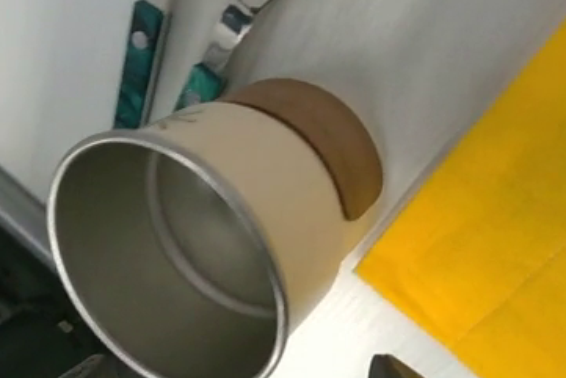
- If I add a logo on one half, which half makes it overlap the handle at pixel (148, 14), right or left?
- Left.
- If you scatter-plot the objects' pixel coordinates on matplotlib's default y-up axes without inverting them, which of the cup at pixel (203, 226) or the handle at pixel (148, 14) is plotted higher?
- The cup.
